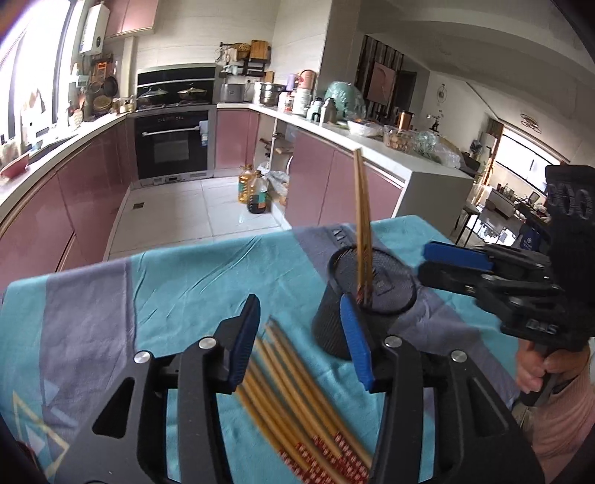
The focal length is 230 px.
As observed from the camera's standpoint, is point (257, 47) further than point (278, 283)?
Yes

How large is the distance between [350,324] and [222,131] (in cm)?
229.9

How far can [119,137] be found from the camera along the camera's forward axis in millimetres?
1373

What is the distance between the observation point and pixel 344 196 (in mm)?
966

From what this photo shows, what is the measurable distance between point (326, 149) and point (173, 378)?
1.083 metres

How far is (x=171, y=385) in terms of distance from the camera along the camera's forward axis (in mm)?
60

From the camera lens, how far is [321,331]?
22.6cm

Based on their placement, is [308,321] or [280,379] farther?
[308,321]

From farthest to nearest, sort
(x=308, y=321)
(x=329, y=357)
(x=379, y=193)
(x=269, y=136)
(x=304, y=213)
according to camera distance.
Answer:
1. (x=269, y=136)
2. (x=304, y=213)
3. (x=379, y=193)
4. (x=308, y=321)
5. (x=329, y=357)

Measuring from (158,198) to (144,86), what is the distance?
1271 mm

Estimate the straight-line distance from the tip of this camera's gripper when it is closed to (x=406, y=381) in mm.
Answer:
82

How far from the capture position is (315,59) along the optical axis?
53.88 inches

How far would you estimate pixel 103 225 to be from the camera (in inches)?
42.20

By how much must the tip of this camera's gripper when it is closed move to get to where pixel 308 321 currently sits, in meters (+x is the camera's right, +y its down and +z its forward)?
(0.011, 0.061, 0.134)

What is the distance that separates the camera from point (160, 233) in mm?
1419

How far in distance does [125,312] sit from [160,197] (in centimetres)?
195.1

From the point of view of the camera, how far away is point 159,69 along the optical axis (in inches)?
59.97

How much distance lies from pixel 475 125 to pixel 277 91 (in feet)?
18.201

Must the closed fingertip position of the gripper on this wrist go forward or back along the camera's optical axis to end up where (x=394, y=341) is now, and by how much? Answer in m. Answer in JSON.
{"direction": "back", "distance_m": 0.055}

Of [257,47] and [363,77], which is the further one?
[363,77]

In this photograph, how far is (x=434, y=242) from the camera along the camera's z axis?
15.6 cm

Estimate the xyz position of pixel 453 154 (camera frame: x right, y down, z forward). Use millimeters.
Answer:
(765, -427, 890)

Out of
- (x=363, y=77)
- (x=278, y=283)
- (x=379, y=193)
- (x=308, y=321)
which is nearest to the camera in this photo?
(x=308, y=321)

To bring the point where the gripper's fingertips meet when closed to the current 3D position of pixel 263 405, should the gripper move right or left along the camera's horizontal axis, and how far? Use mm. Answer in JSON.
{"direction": "left", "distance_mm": 34}

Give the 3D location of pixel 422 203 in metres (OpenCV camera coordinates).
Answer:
(0.447, -0.138, 0.745)

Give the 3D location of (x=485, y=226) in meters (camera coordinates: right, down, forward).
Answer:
(3.325, -0.253, 3.100)

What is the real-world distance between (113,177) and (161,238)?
0.700 meters
